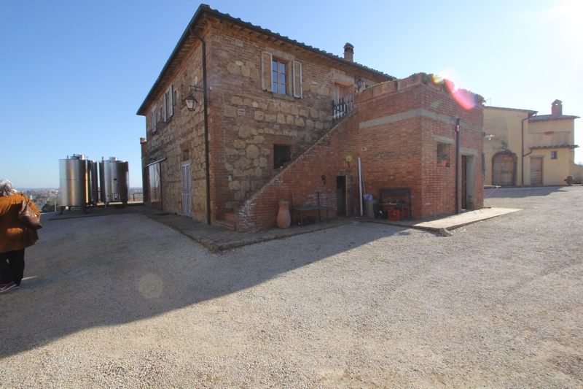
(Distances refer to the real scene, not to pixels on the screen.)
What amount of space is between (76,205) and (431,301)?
54.6 feet

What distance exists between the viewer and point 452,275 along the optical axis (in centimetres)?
428

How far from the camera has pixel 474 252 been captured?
5379 mm

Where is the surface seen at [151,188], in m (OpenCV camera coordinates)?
(-8.17, -0.34, 15.68)

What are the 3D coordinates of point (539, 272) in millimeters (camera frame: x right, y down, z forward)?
(3943, 1239, 4254)

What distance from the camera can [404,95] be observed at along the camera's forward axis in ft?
27.9

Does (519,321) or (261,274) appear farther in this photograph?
(261,274)

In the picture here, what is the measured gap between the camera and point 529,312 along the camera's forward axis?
309 centimetres

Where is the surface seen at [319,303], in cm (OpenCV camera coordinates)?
(37, 142, 351)

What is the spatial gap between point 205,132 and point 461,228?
26.1 ft

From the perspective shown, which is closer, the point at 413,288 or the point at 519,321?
the point at 519,321

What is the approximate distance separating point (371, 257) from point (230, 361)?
352cm

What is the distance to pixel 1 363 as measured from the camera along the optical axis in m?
2.37

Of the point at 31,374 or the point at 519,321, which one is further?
the point at 519,321

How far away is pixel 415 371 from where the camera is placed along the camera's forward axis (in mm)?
2221

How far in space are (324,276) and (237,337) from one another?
76.7 inches

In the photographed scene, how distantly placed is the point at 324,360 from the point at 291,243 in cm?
389

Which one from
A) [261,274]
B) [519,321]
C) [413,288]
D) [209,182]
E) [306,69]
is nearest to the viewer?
[519,321]

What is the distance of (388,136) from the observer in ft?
29.5

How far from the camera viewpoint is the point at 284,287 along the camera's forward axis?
4.02 metres

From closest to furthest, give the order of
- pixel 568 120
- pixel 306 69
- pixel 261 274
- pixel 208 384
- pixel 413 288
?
pixel 208 384
pixel 413 288
pixel 261 274
pixel 306 69
pixel 568 120

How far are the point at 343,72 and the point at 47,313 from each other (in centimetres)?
1175

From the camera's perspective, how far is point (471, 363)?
7.54ft
